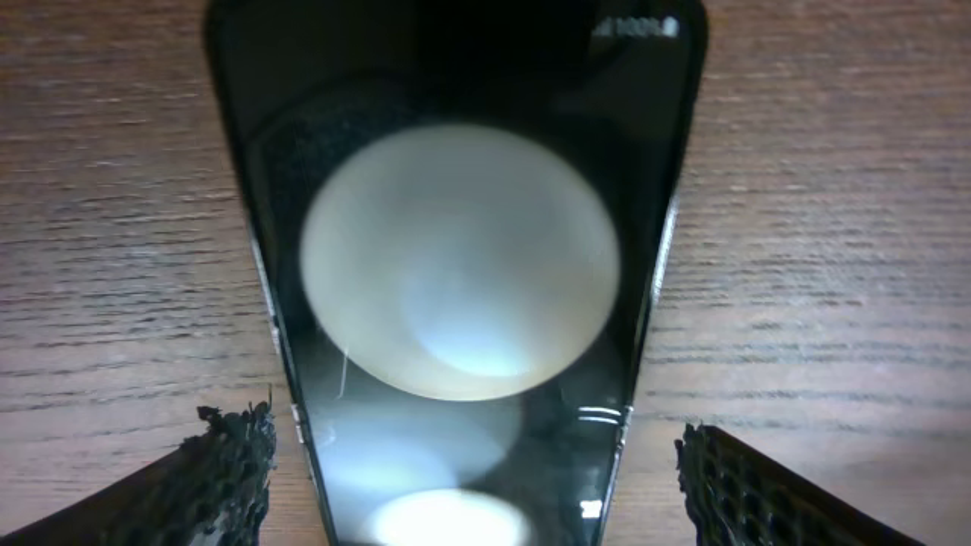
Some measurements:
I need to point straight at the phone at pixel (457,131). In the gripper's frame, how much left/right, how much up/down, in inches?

left: 0.2 in / up: 2.3 in

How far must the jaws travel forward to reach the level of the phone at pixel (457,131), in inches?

0.5 in

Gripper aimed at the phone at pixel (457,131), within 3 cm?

no

